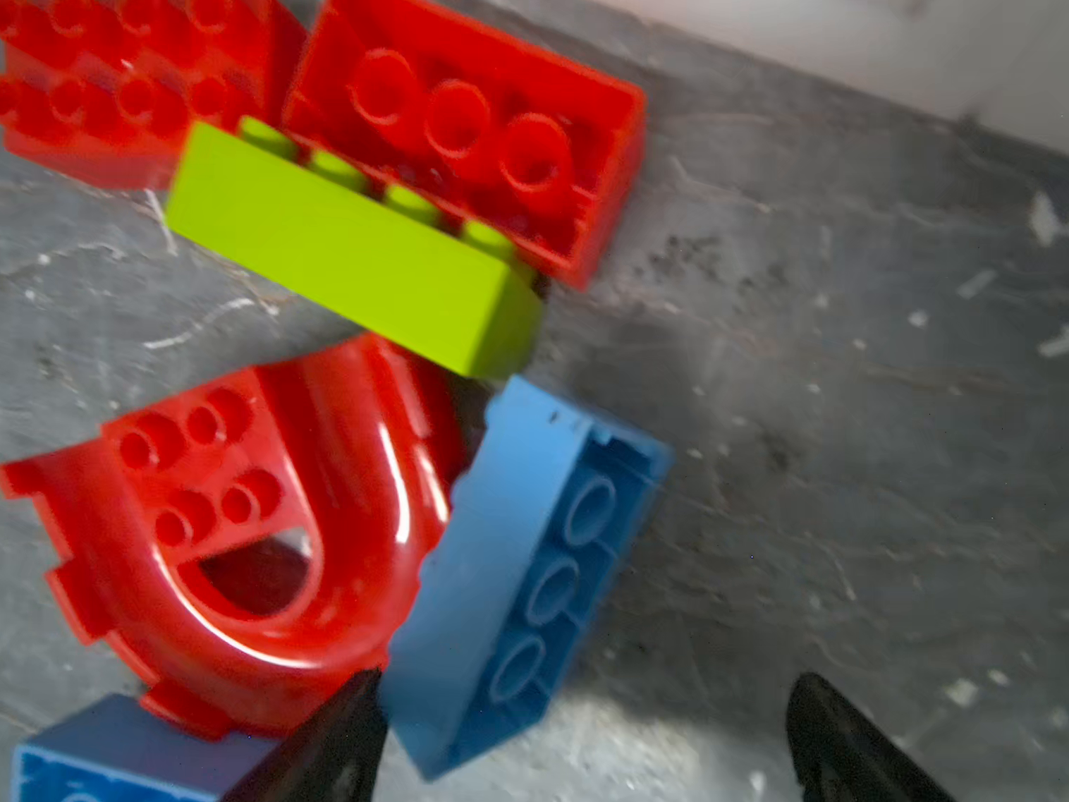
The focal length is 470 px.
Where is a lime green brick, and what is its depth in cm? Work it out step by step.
Location: (352, 249)
Edges: (330, 309), (379, 202)
Apparent size = sqrt((379 - 330)^2 + (309 - 202)^2) = 118 px
Real size: about 2.0 cm
Depth = focal length * real size / apparent size = 470 * 2.0 / 118 = 8.0 cm
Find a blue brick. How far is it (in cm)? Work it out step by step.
Location: (528, 558)
Edges: (425, 778), (590, 411)
Apparent size = sqrt((590 - 425)^2 + (778 - 411)^2) = 402 px
Real size: about 6.3 cm
Depth = focal length * real size / apparent size = 470 * 6.3 / 402 = 7.4 cm
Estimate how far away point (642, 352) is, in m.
0.108
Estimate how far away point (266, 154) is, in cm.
8.5
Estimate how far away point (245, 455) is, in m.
0.100
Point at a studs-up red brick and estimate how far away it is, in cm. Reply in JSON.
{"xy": [110, 89], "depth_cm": 10.2}
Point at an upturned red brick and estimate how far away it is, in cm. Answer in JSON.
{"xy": [469, 132], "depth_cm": 9.2}
